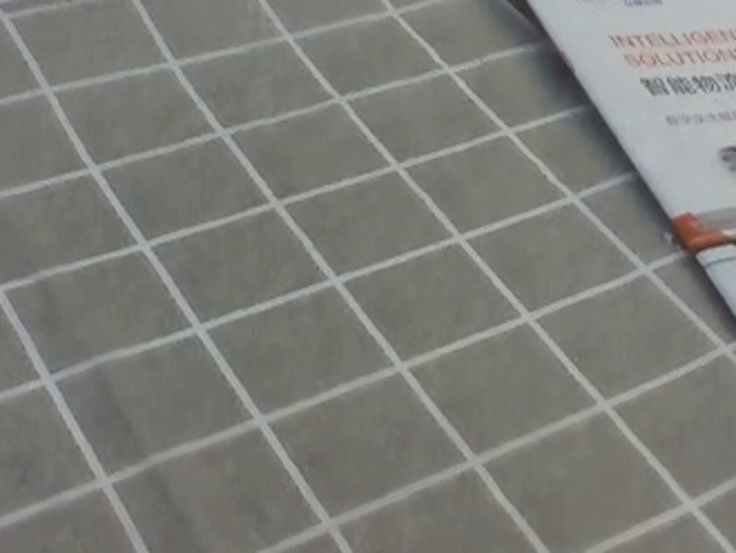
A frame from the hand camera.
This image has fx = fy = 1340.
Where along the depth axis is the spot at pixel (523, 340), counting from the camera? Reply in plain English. Roughly 424 millimeters from the viewpoint.
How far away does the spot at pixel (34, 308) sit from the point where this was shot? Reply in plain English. The camera is 407 millimeters from the spot at pixel (34, 308).
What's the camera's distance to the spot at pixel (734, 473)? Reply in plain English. Around 396 millimeters.
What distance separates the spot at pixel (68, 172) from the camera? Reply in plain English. Around 451 millimeters.
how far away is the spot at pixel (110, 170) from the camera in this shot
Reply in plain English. Estimated at 455 millimeters.
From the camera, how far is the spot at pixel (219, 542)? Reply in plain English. Maybe 357 millimeters.
